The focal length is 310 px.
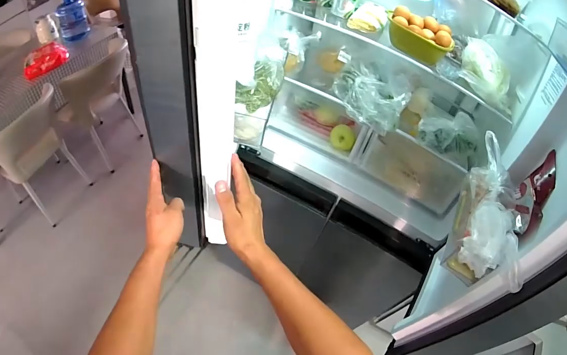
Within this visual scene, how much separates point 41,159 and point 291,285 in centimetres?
154.5

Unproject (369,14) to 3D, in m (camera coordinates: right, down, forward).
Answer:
(0.264, -0.463, 0.780)

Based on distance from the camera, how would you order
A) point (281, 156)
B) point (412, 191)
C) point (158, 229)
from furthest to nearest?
point (281, 156), point (412, 191), point (158, 229)

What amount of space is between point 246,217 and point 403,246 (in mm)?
664

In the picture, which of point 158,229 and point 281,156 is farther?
point 281,156

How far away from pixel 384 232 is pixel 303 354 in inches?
24.66

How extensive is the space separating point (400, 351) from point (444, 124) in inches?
22.44

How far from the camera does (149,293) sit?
40.3 centimetres

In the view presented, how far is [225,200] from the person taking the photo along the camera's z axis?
0.46 meters

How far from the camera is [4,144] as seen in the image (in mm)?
1047

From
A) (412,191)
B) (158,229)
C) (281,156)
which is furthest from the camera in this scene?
(281,156)

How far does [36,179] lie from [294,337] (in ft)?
7.17

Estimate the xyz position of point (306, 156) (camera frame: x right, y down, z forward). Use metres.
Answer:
(0.072, -0.068, 0.988)

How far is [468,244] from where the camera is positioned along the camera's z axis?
40.0cm

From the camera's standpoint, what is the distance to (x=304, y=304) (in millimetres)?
418

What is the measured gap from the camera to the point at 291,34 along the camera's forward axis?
84.4cm

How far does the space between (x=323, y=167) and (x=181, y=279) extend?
965 mm

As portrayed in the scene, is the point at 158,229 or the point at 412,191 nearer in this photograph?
the point at 158,229

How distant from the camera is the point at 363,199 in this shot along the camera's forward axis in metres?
0.95

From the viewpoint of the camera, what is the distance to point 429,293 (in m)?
0.71

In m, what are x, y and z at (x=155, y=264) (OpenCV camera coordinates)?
(-0.192, 0.131, 0.431)

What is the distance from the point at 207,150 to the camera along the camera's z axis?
518 mm
